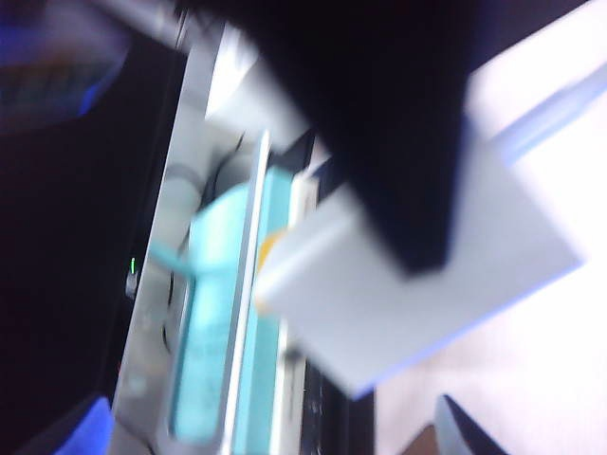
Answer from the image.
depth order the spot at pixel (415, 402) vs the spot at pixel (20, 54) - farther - the spot at pixel (415, 402)
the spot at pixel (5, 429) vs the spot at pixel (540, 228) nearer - the spot at pixel (540, 228)
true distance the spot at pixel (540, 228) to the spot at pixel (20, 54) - 5.1 inches
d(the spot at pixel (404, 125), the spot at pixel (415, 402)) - 11.9 inches
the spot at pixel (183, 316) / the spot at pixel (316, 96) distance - 17.2 inches
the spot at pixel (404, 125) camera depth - 3.0 inches
